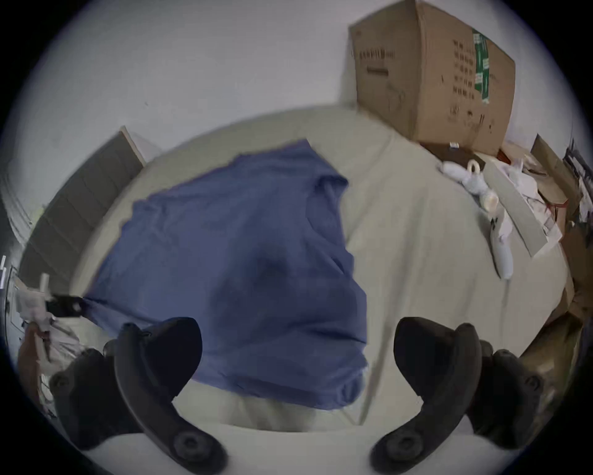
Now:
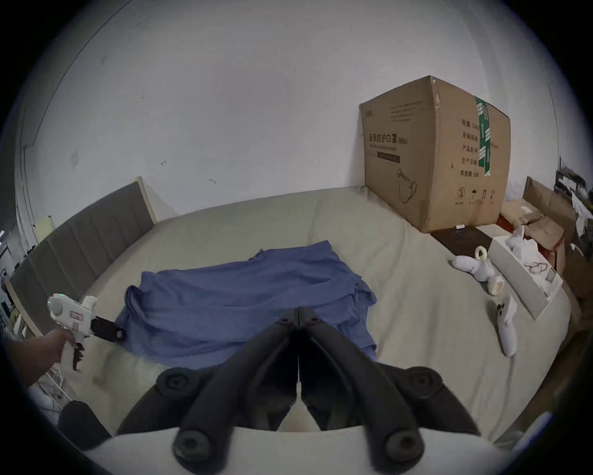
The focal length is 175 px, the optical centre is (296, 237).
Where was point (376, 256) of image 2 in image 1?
[356, 153]
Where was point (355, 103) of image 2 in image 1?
[344, 25]
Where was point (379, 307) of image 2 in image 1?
[355, 192]
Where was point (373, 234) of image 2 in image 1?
[356, 138]
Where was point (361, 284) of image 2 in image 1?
[336, 172]
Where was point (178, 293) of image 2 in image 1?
[163, 207]
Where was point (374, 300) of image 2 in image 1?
[349, 186]
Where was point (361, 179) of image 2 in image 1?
[353, 97]
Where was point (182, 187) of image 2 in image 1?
[167, 123]
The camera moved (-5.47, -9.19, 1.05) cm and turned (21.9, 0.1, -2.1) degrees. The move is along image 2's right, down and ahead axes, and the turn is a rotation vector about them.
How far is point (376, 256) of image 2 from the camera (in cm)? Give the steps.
Same point in image 1: (356, 153)
Lens distortion: too large to triangulate
Depth ~ 42.5 cm
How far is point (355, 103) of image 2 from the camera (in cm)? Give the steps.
Same point in image 1: (344, 25)
Lens distortion: too large to triangulate
Depth ~ 76.5 cm
